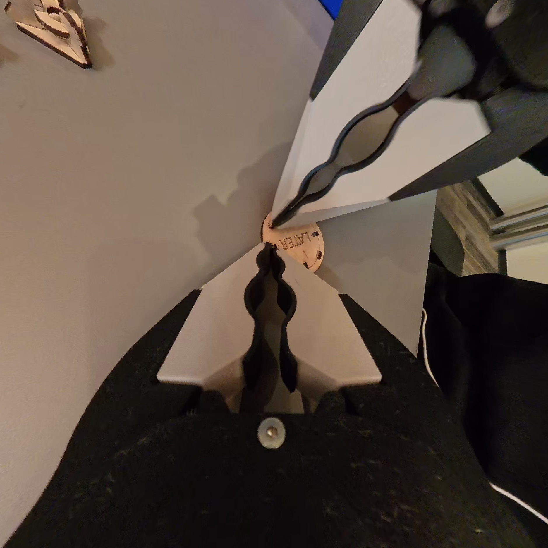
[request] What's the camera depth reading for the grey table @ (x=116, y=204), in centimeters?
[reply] About 11.7 cm
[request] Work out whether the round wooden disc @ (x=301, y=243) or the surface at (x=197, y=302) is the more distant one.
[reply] The round wooden disc @ (x=301, y=243)
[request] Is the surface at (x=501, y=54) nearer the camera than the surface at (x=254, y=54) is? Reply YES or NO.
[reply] YES
